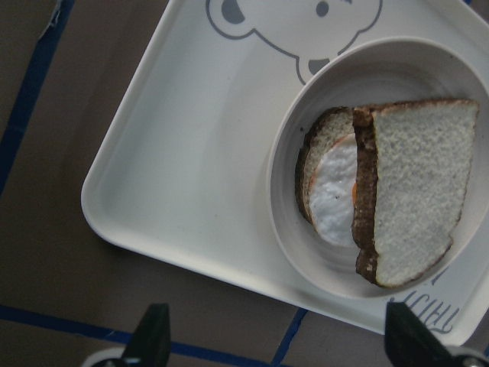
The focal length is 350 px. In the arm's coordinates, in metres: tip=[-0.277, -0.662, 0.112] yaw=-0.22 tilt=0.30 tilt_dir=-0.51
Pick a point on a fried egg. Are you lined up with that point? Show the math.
Fried egg: at (331, 186)
Where the gripper would land: (223, 237)
Error right in the image ≈ 0.072 m
Error up in the image ≈ 0.037 m
Image right, in the arm's axes = (cos(yaw), sin(yaw)) = (cos(-0.22), sin(-0.22)) = (0.976, -0.218)
Image up, in the arm's axes = (-sin(yaw), cos(yaw)) = (0.218, 0.976)
Move = error right × image right + error up × image up = 0.072 × (0.976, -0.218) + 0.037 × (0.218, 0.976) = (0.078, 0.020) m
Goal = tip + move = (-0.277, -0.662) + (0.078, 0.020) = (-0.199, -0.642) m
Distance to move = √(0.078² + 0.020²) = 0.081 m
Lined up (within 0.02 m)? 0.081 ≥ 0.02, so no
